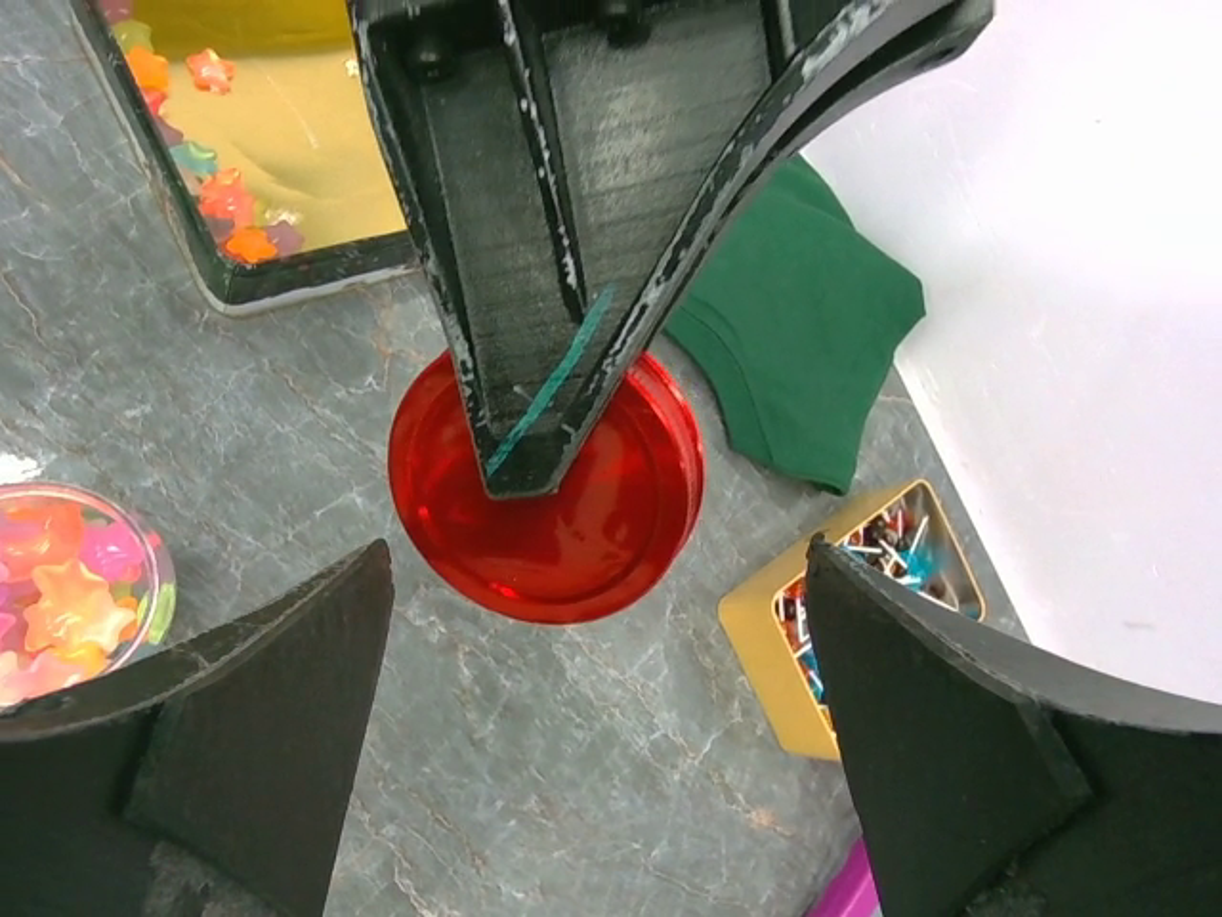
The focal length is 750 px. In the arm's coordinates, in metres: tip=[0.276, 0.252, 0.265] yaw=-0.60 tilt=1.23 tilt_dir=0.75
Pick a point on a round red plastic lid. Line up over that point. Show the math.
Round red plastic lid: at (569, 554)
Where the gripper would land: (597, 564)
Offset right in the picture ≈ -0.006 m
Offset up in the picture ≈ 0.002 m
Picture right, in the arm's axes = (cos(yaw), sin(yaw)) = (cos(-0.60), sin(-0.60)) = (0.825, -0.565)
Picture up, in the arm's axes = (-sin(yaw), cos(yaw)) = (0.565, 0.825)
Move = offset right × picture right + offset up × picture up = -0.006 × (0.825, -0.565) + 0.002 × (0.565, 0.825) = (-0.004, 0.005) m
Target = tip + move = (0.276, 0.252) + (-0.004, 0.005) = (0.272, 0.257) m
Distance to move = √((-0.004)² + 0.005²) = 0.006 m
Already lined up (within 0.02 m)? 0.006 < 0.02, so yes
